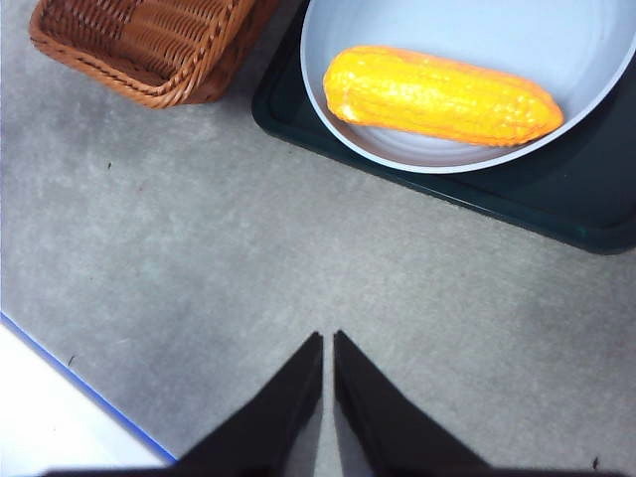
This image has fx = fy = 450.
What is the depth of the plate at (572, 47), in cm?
25.3
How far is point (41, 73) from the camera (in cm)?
44.6
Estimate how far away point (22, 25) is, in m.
0.480
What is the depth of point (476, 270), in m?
0.257
